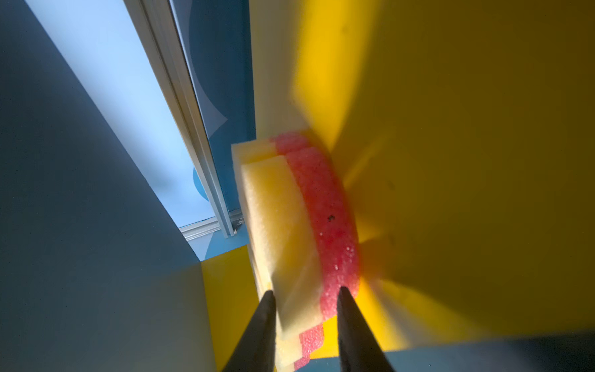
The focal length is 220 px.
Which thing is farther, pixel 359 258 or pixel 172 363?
pixel 172 363

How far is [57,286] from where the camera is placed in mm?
106

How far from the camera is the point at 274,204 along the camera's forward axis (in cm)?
8.5

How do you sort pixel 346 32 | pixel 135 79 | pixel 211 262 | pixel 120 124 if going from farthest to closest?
pixel 211 262 > pixel 120 124 > pixel 135 79 > pixel 346 32

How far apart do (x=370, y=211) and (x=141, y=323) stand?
7.28 inches

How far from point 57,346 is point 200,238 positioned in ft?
2.15

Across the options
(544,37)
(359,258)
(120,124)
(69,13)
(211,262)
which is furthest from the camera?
(211,262)

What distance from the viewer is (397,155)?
0.210 feet

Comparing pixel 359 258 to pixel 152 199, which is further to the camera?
pixel 152 199

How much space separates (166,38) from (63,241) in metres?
0.17

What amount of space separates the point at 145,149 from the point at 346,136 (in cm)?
39.8

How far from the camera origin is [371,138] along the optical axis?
0.07 meters

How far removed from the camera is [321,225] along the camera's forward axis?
8.6 centimetres

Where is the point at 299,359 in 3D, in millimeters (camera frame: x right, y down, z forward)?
(2, 129, 188)

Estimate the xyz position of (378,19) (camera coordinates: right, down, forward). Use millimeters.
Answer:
(22, -42, 57)

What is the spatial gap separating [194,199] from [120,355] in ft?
1.54

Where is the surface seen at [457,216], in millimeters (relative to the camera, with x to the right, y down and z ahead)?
(38, 7, 53)

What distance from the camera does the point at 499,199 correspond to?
1.71 inches

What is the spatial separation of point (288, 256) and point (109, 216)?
0.15 meters

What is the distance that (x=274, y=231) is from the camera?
83 mm

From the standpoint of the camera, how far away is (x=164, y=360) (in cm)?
19.4

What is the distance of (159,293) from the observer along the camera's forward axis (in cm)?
21.3

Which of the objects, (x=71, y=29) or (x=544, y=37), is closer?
(x=544, y=37)
